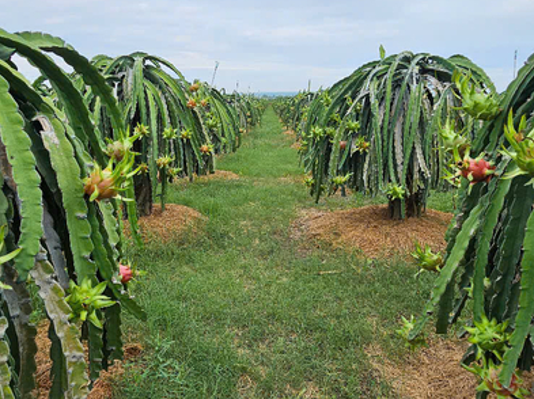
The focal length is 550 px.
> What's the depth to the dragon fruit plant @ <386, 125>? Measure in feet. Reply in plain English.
I'd say 14.1 feet.
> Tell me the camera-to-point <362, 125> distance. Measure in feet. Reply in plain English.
Approximately 15.0 feet.
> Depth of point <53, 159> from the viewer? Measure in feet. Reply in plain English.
Its depth is about 6.4 feet.
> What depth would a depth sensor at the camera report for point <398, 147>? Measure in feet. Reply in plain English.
Maybe 14.1 feet.
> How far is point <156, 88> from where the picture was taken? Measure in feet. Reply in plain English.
I'd say 15.5 feet.
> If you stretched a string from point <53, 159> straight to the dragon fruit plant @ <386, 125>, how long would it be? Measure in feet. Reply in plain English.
Close to 9.8 feet.
